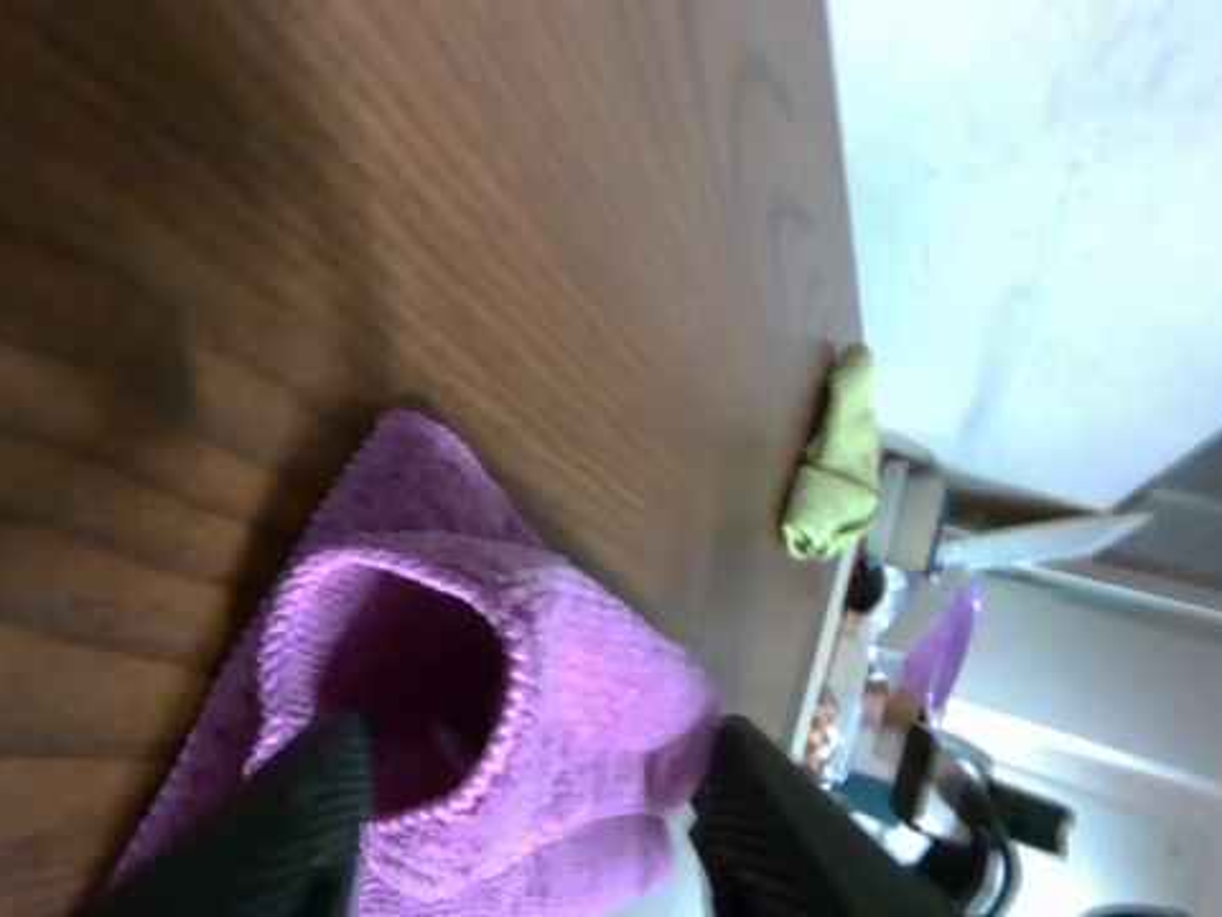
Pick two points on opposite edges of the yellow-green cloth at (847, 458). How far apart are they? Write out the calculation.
Real size ≈ 15.5 cm
Endpoints: (814, 560), (873, 383)
Size in pixels = √((873 - 814)² + (560 - 383)²) = 187 px
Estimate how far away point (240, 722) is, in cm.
14.0
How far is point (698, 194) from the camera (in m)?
0.296
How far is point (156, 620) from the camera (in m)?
0.125
